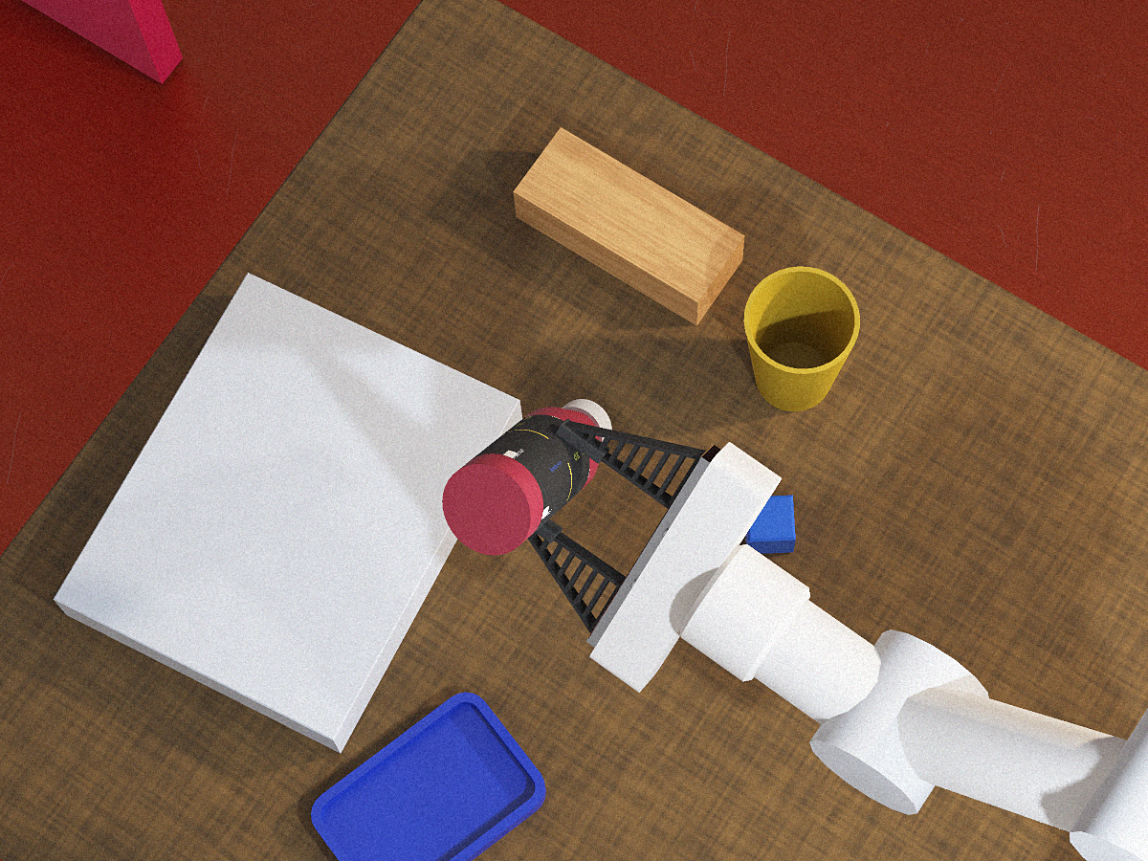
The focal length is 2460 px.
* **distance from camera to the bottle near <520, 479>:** 1.16 meters
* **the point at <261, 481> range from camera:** 1.42 meters
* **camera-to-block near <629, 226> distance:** 1.47 meters
